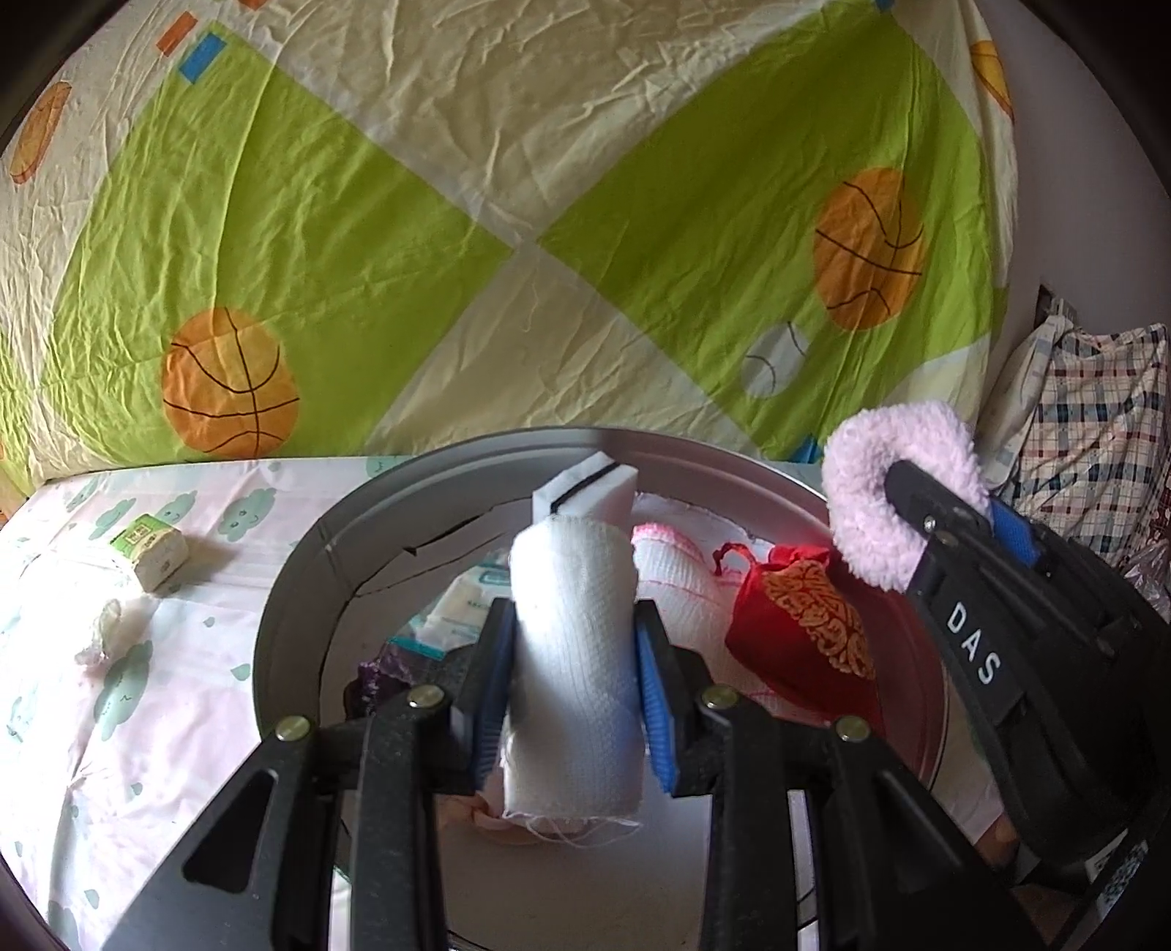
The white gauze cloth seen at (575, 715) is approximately 0.029 m in width.
